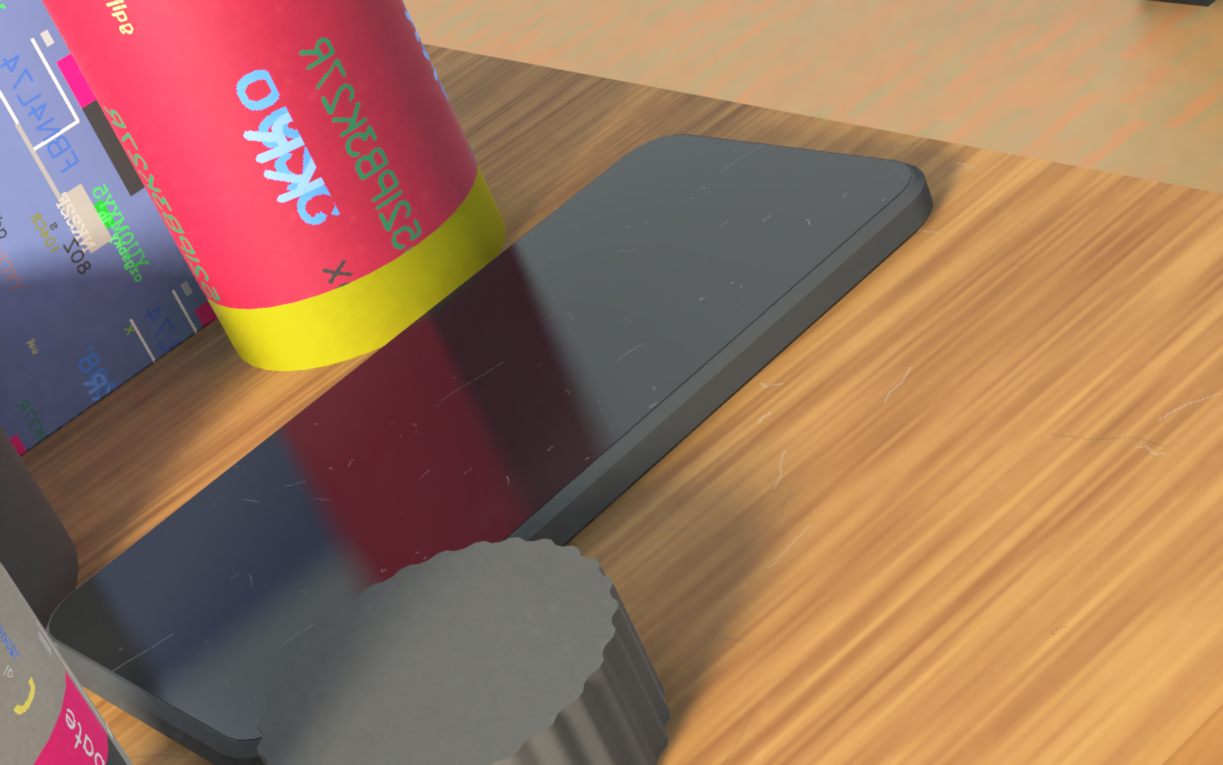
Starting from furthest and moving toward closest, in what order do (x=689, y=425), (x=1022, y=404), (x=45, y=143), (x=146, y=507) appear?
(x=45, y=143)
(x=146, y=507)
(x=689, y=425)
(x=1022, y=404)

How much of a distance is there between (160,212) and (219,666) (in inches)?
4.73

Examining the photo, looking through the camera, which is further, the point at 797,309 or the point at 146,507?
the point at 146,507

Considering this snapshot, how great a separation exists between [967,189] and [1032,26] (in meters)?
1.61

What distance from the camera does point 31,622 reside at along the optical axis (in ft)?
0.85

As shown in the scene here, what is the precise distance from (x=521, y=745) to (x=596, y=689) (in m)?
0.01

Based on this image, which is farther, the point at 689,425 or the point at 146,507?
the point at 146,507

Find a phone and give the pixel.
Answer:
[488,417]

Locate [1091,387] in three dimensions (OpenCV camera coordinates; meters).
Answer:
(0.071, 0.001, 0.325)

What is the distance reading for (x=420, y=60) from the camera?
421 mm

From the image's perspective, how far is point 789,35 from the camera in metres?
2.13

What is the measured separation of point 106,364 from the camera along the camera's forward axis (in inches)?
17.67

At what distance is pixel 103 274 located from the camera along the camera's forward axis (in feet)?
1.46

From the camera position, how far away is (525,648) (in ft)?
0.95

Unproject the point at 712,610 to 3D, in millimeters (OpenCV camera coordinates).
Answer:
(14, 33, 314)

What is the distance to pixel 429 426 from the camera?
0.37 metres

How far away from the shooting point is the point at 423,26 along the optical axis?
8.353ft

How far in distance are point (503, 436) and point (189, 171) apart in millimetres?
89
